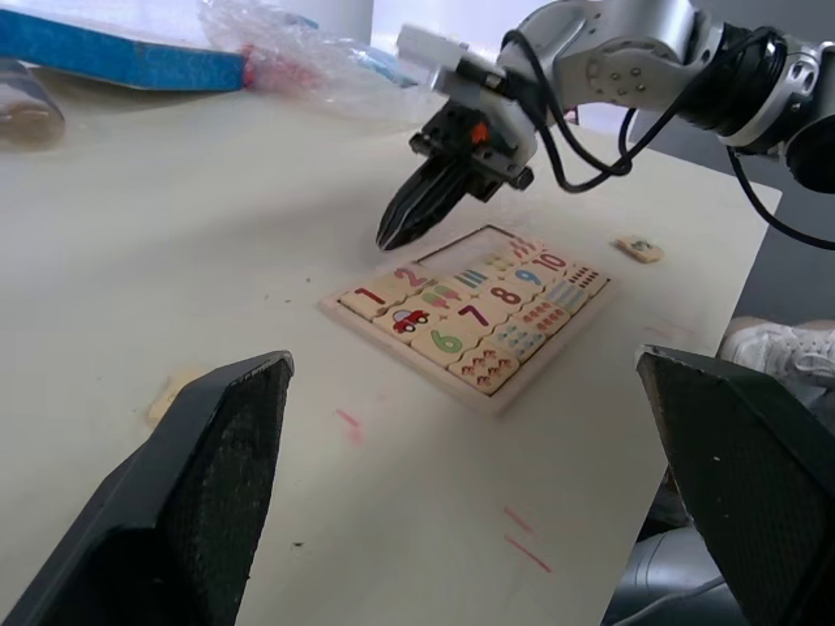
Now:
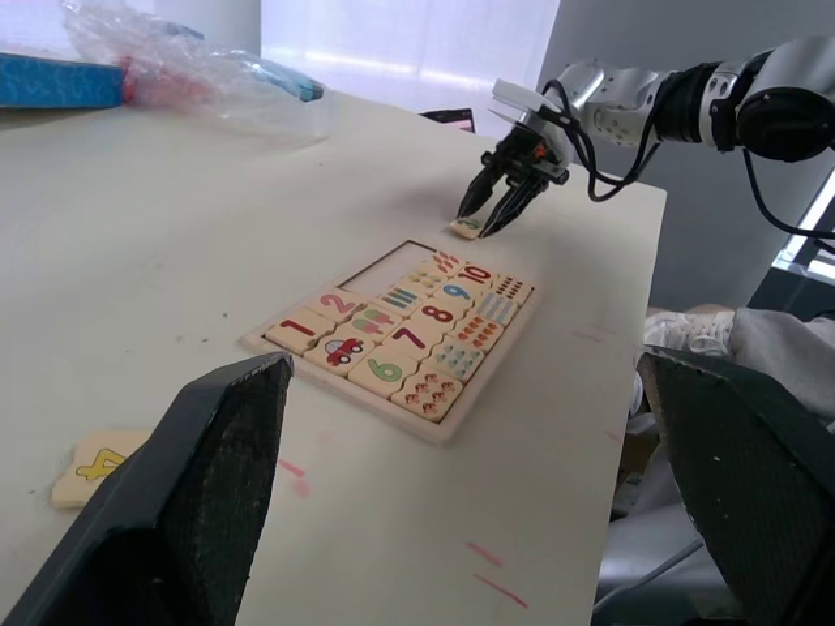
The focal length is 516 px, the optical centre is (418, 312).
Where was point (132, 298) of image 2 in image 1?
[231, 258]
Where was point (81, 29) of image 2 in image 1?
[213, 20]
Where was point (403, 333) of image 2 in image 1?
[469, 310]
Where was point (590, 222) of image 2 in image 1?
[687, 221]
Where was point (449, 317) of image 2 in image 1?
[517, 300]
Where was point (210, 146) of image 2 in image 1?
[314, 128]
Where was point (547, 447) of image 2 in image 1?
[596, 432]
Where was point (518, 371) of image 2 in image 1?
[579, 357]
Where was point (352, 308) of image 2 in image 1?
[424, 283]
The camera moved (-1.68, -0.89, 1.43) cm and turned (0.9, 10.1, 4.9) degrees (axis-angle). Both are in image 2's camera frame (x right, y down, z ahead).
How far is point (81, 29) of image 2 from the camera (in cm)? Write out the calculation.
Same point in image 1: (213, 20)
Lens distortion: small
Without the rotation = (213, 20) rotated by (-0.9, -10.1, -4.9) degrees = (74, 27)
Disparity in x = 74 − 81 = -7 px, too small to triangulate
Depth ≈ 61.3 cm
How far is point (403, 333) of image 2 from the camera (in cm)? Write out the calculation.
Same point in image 1: (469, 310)
Lens distortion: small
Without the rotation = (469, 310) rotated by (-0.9, -10.1, -4.9) degrees = (378, 318)
Disparity in x = 378 − 403 = -25 px
Pixels from centre = 378 − 418 = -40 px
Depth = (focal length × move right − pixels from centre × move ahead) ÷ disparity = (516 × (-1.68) − (-40) × 1.43) ÷ (-25) = (-866.88 − (-57.2)) ÷ (-25) = -809.68 ÷ (-25) = 32.4 cm
